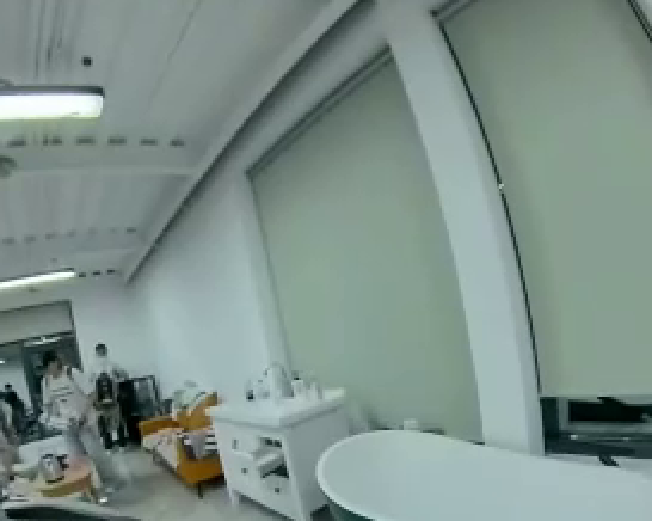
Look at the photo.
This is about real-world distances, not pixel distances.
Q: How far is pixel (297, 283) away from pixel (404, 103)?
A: ~4.3ft
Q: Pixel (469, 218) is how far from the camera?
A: 4.8ft or so.
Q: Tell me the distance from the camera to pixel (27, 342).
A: Looks like 12.6ft.
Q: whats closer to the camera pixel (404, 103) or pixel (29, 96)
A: Pixel (29, 96) is in front.
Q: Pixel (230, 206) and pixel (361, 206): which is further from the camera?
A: Pixel (230, 206), it's more distant.
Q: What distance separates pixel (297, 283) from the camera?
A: Pixel (297, 283) sits about 8.3ft away.
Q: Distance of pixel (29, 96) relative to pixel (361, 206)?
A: Straight line: 5.8ft.
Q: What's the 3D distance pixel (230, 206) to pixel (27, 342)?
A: About 12.0ft.
